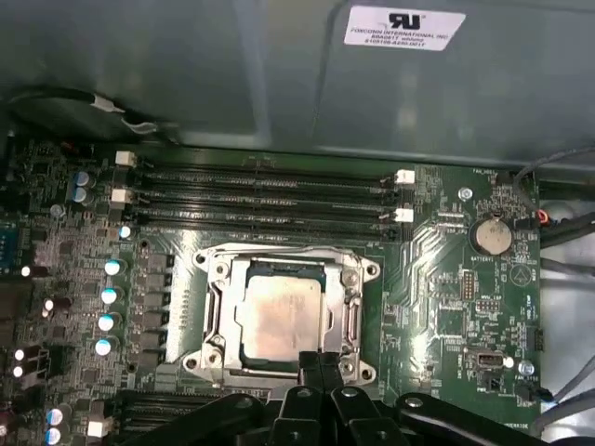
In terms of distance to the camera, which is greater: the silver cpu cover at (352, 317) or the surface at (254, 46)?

the silver cpu cover at (352, 317)

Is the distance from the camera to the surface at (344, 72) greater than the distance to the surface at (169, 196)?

nope

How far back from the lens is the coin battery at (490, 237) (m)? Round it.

0.20 meters

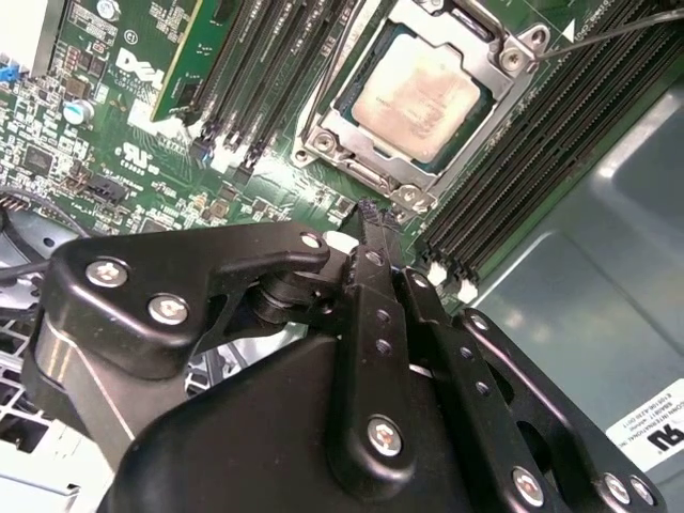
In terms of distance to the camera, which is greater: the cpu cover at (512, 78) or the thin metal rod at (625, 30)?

the cpu cover

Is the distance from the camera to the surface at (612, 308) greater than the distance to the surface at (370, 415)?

yep

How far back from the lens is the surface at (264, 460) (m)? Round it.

0.06 meters

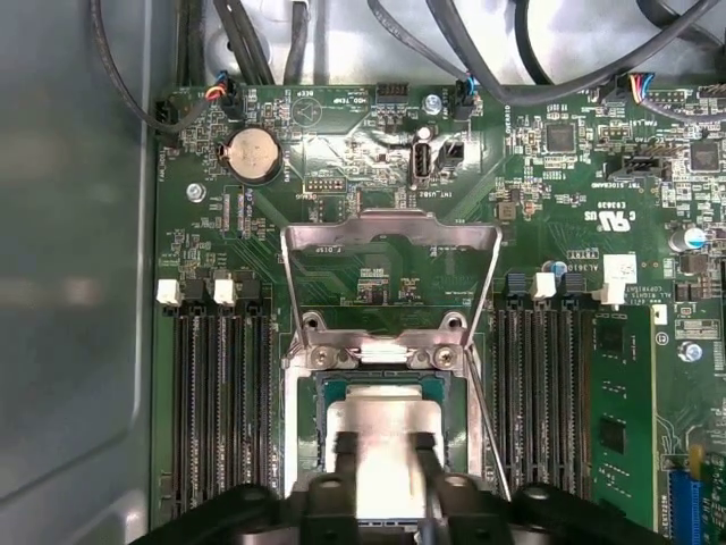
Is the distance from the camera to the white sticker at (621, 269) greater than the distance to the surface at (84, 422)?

yep

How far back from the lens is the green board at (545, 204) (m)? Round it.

0.18 meters

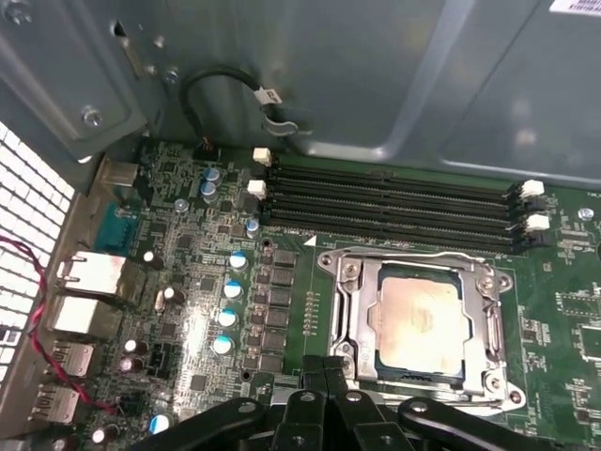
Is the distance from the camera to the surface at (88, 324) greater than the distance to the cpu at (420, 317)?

nope

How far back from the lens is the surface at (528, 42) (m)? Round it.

0.14 meters

